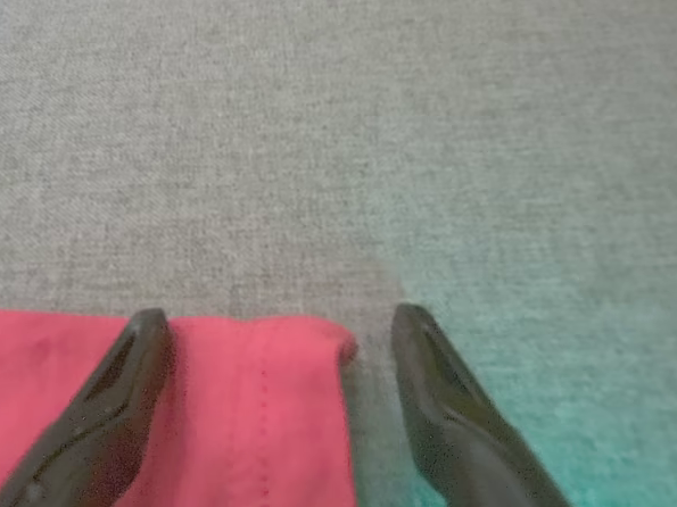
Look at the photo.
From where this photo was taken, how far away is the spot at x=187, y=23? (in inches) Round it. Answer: 6 inches
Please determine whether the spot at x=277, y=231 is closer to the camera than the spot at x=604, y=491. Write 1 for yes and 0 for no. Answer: 0
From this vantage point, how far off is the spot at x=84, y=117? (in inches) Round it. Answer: 5 inches
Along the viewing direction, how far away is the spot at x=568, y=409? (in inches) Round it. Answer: 4 inches
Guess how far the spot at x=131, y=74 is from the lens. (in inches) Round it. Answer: 6 inches
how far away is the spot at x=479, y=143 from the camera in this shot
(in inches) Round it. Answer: 5 inches
